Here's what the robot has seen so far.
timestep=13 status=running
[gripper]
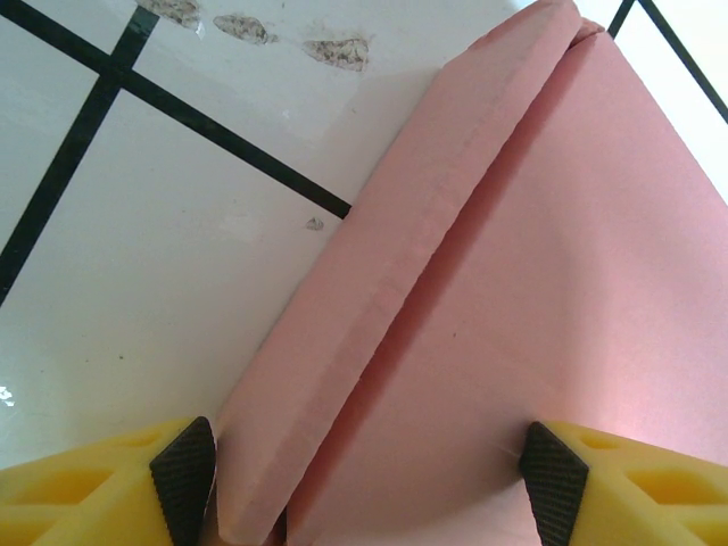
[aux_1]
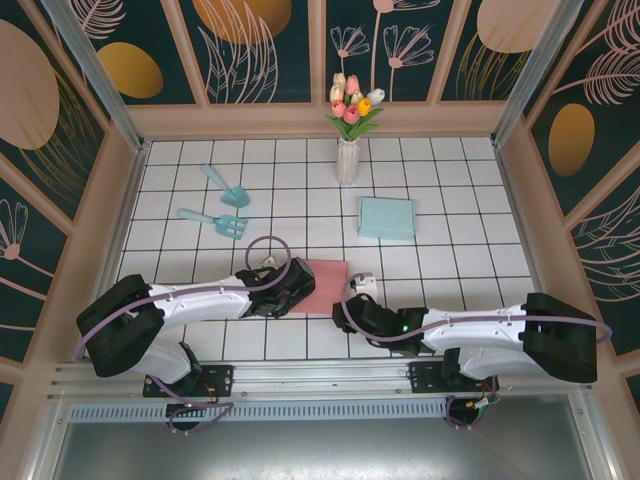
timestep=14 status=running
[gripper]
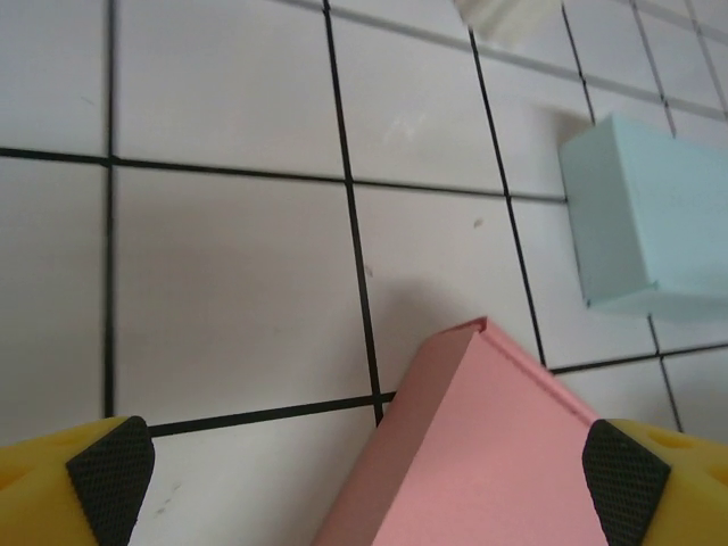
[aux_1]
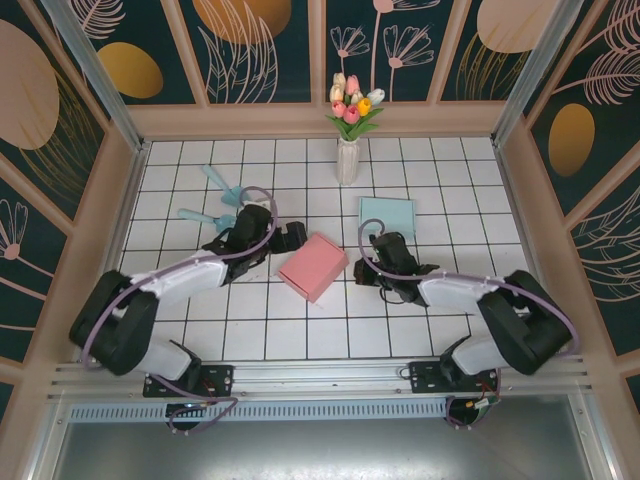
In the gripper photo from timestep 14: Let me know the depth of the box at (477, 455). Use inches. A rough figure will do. 6 inches
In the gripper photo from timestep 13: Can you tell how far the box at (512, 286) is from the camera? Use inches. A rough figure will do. 3 inches
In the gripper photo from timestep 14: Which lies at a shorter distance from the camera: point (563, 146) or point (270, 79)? point (270, 79)
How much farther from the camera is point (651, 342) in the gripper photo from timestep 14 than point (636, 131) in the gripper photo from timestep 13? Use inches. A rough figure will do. 7 inches
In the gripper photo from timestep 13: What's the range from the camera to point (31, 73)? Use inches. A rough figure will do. 3 inches
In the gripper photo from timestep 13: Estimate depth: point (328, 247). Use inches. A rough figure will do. 4 inches
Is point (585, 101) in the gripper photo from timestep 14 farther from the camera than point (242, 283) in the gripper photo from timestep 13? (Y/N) Y
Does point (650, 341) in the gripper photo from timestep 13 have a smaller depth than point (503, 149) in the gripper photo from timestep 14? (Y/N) Y
